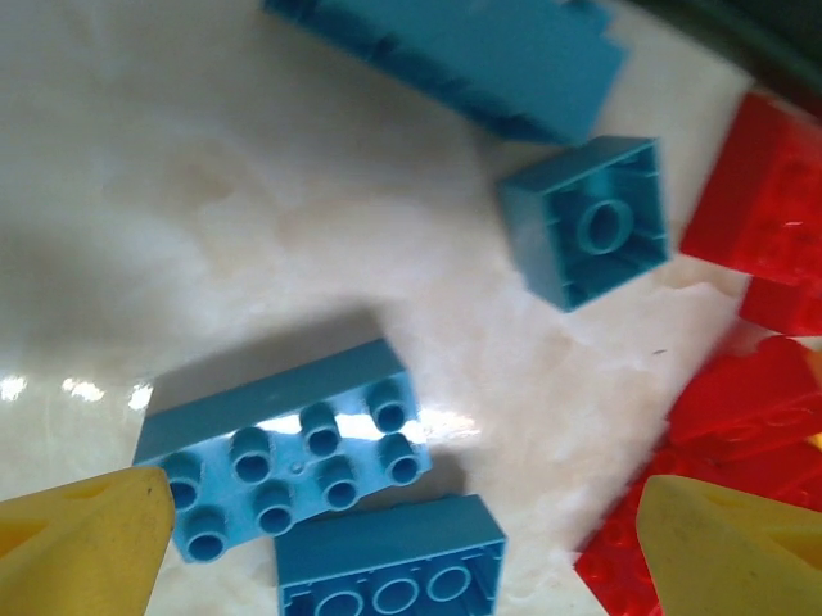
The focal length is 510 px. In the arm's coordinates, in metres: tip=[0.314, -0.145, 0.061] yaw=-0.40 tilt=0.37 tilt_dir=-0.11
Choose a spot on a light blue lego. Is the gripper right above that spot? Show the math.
Light blue lego: pixel (583, 217)
Where the gripper would land: (365, 420)
Gap right in the picture: about 0.053 m
Gap up in the picture: about 0.045 m
Picture right, in the arm's axes = (cos(yaw), sin(yaw)) = (cos(-0.40), sin(-0.40)) = (0.921, -0.389)
Picture up, in the arm's axes = (-sin(yaw), cos(yaw)) = (0.389, 0.921)
Move = gap right * picture right + gap up * picture up = 0.053 * (0.921, -0.389) + 0.045 * (0.389, 0.921) = (0.066, 0.021) m
Goal = tip + move = (0.314, -0.145) + (0.066, 0.021) = (0.380, -0.124) m
Length of the move = sqrt(0.066^2 + 0.021^2) = 0.069 m
Lined up (within 0.02 m)? 0.069 >= 0.02, so no
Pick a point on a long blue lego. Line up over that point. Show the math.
Long blue lego: pixel (287, 448)
Where the gripper would land: (365, 420)
Gap right in the picture: about -0.019 m
Gap up in the picture: about -0.005 m
Picture right, in the arm's axes = (cos(yaw), sin(yaw)) = (cos(-0.40), sin(-0.40)) = (0.921, -0.389)
Picture up, in the arm's axes = (-sin(yaw), cos(yaw)) = (0.389, 0.921)
Move = gap right * picture right + gap up * picture up = -0.019 * (0.921, -0.389) + (-0.005) * (0.389, 0.921) = (-0.019, 0.003) m
Goal = tip + move = (0.314, -0.145) + (-0.019, 0.003) = (0.295, -0.142) m
Length of the move = sqrt((-0.019)^2 + 0.003^2) = 0.019 m
Lined up before moving (within 0.02 m)? 0.019 < 0.02, so yes
